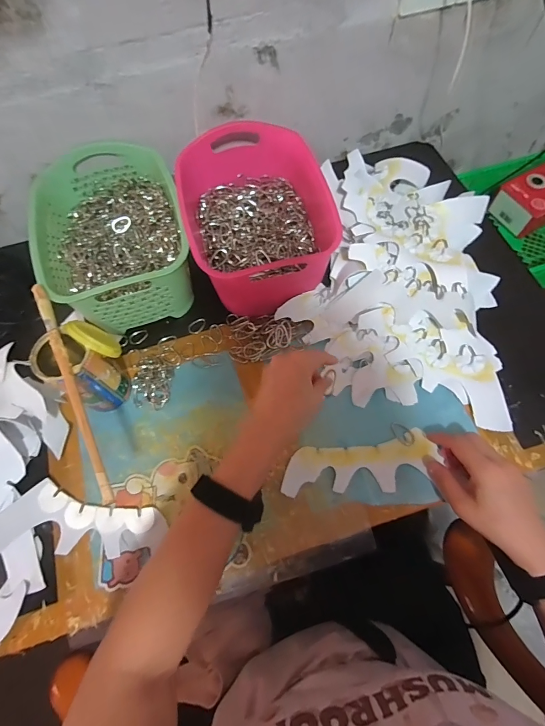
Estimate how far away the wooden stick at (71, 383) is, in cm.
38.0
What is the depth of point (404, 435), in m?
0.463
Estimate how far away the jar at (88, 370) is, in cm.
44.7
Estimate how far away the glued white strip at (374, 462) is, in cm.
45.0
